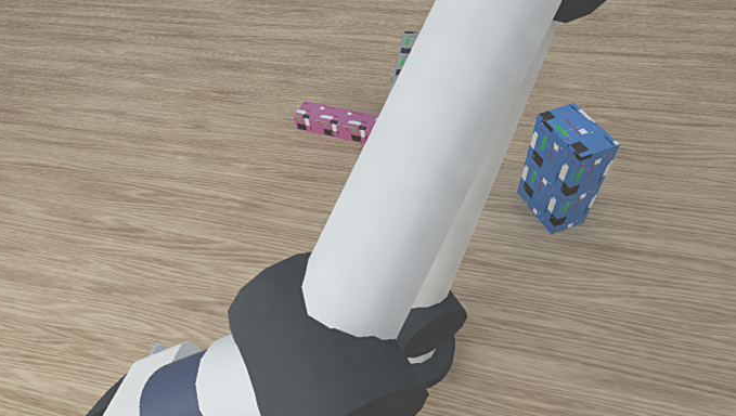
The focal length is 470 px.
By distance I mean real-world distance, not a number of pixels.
The spot at 384,150 and the spot at 354,388 sit about 11.4 centimetres from each other.
The direct distance between the spot at 395,300 and the box at 565,167 works out to 48.9 centimetres.
From the viewpoint of this photo, the box at 565,167 is 64.3 centimetres away.
The camera sees the spot at 395,300 at a depth of 23.9 centimetres.
